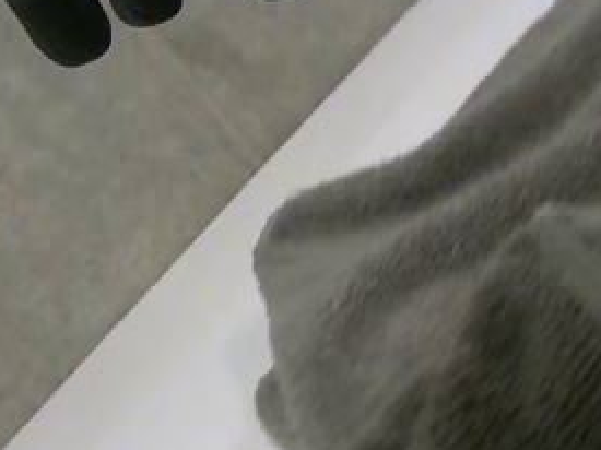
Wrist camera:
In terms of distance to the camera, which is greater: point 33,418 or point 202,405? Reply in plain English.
Probably point 33,418.
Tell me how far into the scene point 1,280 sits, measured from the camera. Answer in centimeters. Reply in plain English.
About 67.1 centimeters from the camera.
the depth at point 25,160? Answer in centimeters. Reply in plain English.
67.3 centimeters, roughly.
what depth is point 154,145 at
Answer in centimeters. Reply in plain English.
The camera is 70.9 centimeters from point 154,145.
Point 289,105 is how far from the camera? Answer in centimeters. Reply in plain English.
75.3 centimeters.
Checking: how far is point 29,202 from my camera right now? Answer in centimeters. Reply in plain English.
Its depth is about 67.5 centimeters.
